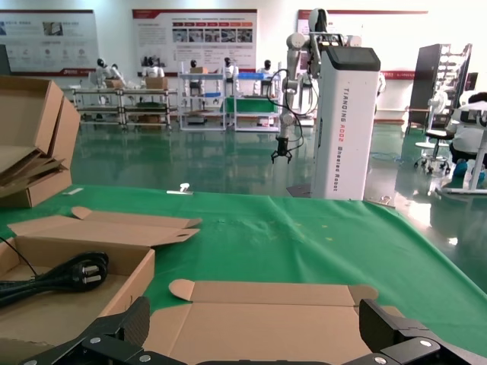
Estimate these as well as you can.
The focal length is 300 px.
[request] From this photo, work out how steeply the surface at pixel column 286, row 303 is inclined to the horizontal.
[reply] about 1 deg
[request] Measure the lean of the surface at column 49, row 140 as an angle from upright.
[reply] about 3 deg
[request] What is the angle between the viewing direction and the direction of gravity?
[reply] about 72 deg
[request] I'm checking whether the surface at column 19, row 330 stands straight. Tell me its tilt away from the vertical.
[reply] about 88 deg
